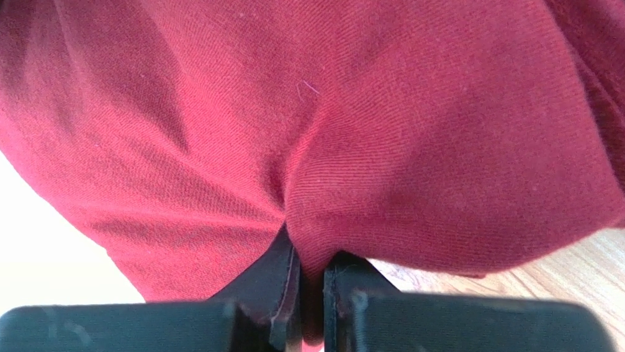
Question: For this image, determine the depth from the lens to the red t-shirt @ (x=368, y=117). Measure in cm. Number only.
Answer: 11.0

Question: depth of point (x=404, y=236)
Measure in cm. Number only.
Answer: 11.1

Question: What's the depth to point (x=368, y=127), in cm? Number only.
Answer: 11.0

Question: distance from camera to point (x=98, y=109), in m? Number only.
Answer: 0.145

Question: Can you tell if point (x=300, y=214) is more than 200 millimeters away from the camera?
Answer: no

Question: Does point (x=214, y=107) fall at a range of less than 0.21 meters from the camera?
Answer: yes

